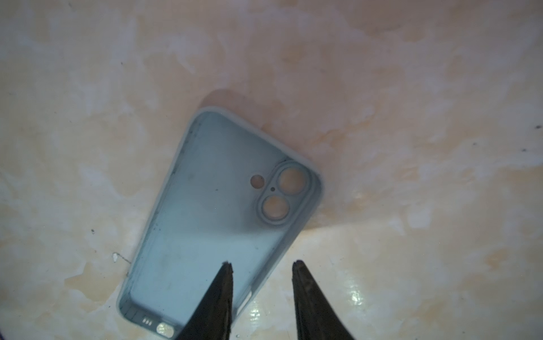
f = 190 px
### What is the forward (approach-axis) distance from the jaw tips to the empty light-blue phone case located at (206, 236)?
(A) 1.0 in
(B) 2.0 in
(A)

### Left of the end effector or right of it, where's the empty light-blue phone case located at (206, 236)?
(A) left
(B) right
(A)

